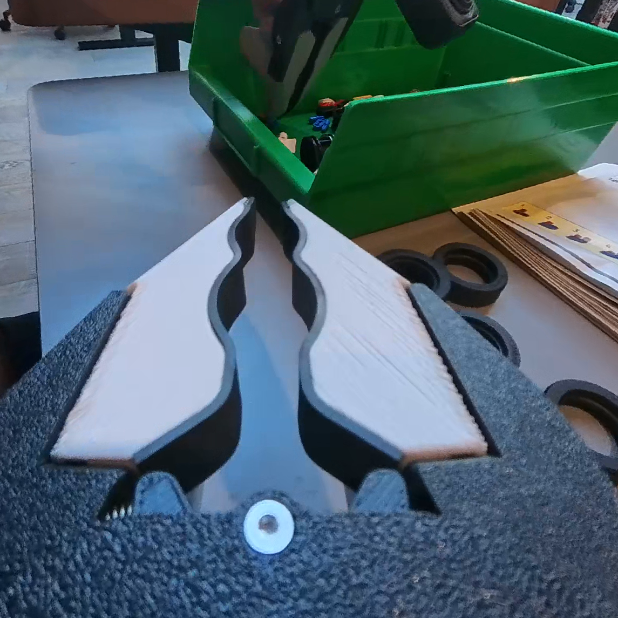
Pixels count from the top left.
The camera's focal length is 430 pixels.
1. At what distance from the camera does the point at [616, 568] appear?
about 6.1 cm
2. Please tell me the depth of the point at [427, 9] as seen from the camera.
about 23.2 cm
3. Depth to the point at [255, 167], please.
about 26.9 cm
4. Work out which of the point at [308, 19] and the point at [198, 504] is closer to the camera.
the point at [198, 504]
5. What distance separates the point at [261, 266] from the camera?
about 26.2 cm
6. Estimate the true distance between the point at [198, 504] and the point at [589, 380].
about 19.7 cm
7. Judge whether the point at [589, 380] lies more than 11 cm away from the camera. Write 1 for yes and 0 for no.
1
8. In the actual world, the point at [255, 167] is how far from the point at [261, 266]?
about 6.6 cm
